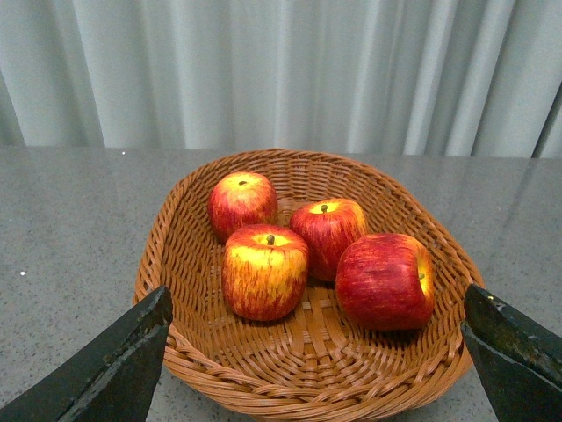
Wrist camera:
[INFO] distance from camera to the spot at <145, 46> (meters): 0.60
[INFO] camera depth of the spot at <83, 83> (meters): 0.62
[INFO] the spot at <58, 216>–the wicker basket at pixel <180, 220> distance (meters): 0.21
